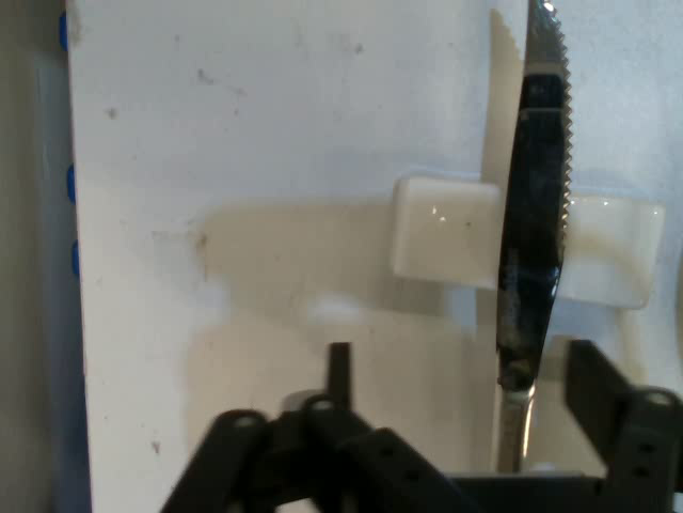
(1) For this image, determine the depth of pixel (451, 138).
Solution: 203 mm.
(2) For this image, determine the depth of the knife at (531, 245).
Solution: 185 mm.
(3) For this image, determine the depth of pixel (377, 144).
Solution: 207 mm.
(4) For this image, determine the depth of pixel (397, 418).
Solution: 220 mm.
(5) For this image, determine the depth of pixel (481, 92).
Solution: 200 mm.
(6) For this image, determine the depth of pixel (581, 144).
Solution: 197 mm.
